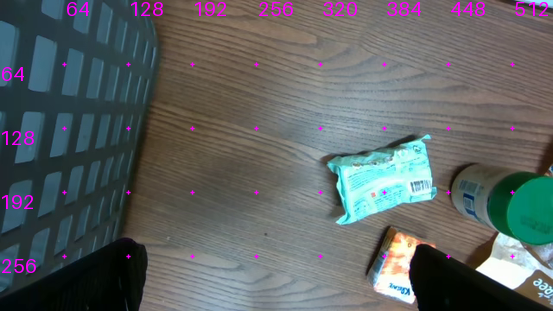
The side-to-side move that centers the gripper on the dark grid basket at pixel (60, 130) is 4.9 inches to the left.
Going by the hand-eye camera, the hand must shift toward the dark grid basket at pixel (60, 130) up.
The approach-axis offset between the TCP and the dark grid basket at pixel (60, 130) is 3.1 inches.
